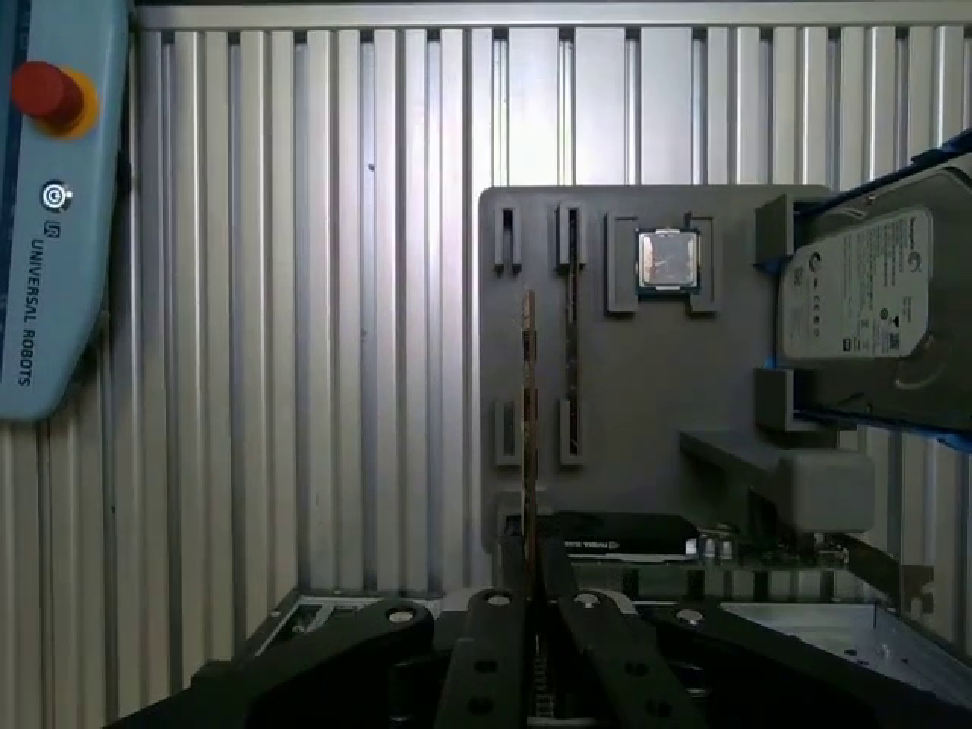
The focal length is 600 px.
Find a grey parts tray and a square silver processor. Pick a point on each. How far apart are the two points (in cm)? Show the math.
Grey parts tray: pixel (665, 363), depth ~ 34.7 cm
Square silver processor: pixel (665, 251), depth ~ 33.4 cm
Gap in the image plane ~ 6.3 cm
Depth gap = 34.7 - 33.4 = 1.3 cm
Distance = sqrt(gap in the image plane**2 + depth gap**2) = sqrt(6.3**2 + 1.3**2) = 6.4 cm
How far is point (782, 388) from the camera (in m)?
0.32
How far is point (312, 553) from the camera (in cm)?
36.0
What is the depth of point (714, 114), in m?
0.35
